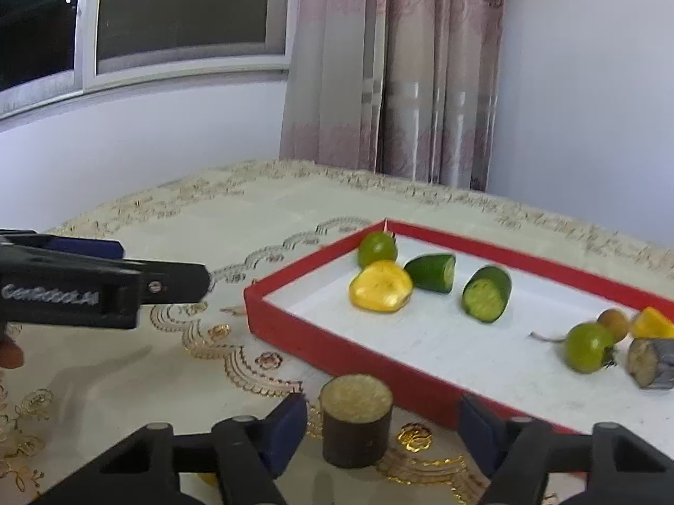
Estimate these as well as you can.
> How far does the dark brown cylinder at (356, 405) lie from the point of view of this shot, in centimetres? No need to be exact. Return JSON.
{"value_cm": 17}
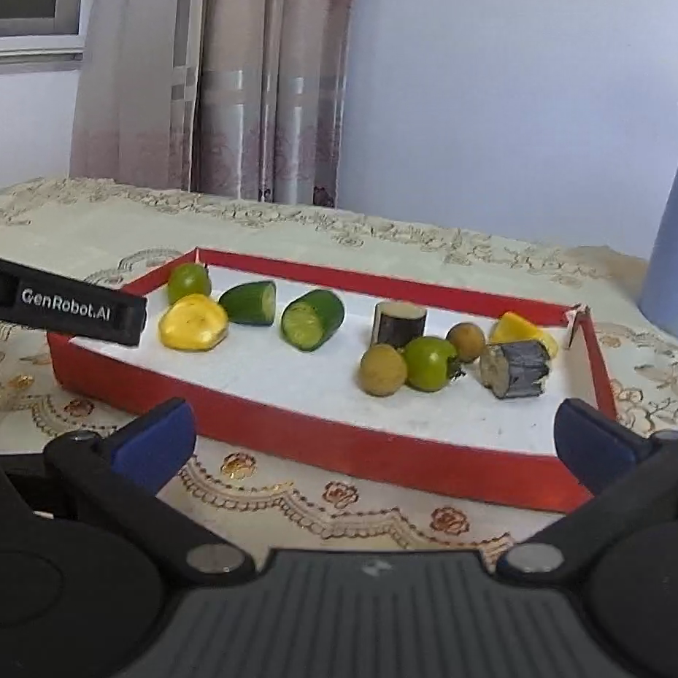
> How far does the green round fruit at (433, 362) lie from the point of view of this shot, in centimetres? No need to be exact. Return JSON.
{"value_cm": 32}
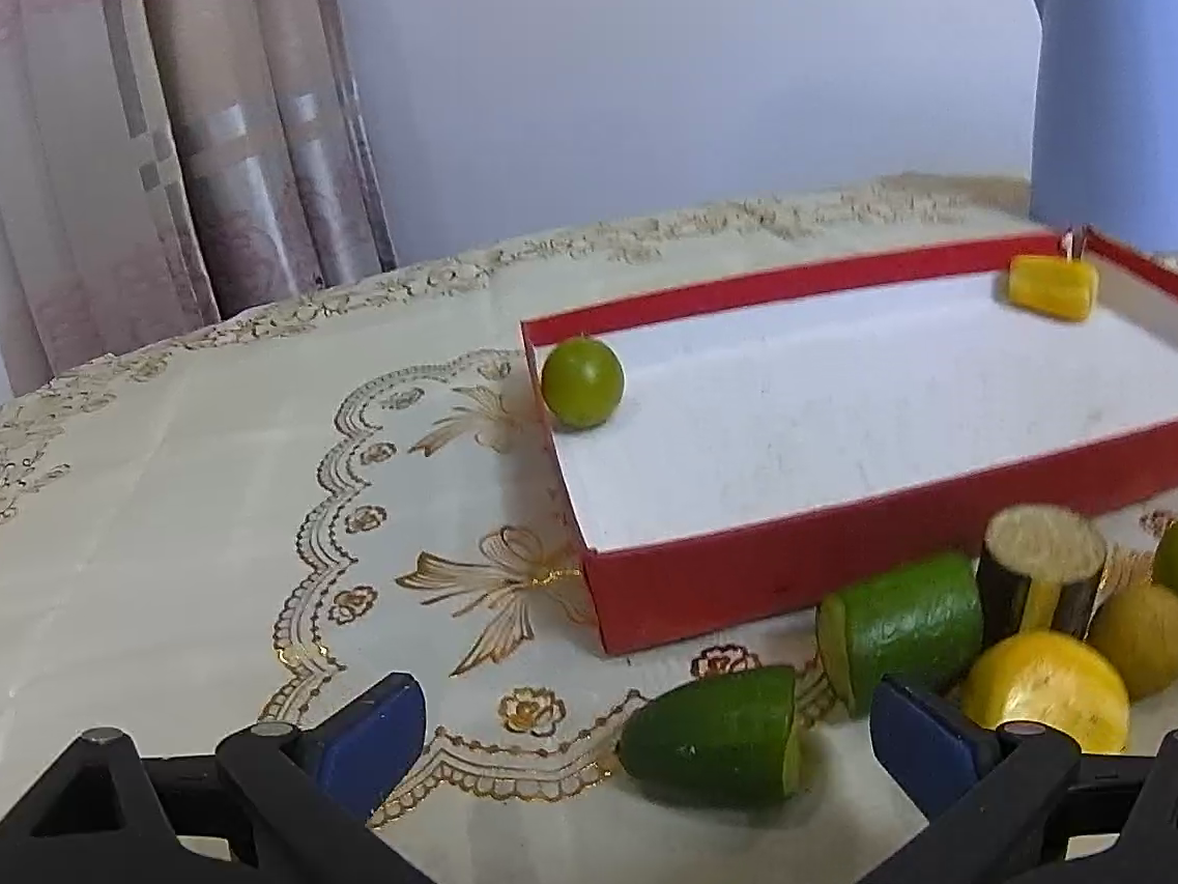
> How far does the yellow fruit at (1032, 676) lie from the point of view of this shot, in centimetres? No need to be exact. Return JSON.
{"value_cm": 15}
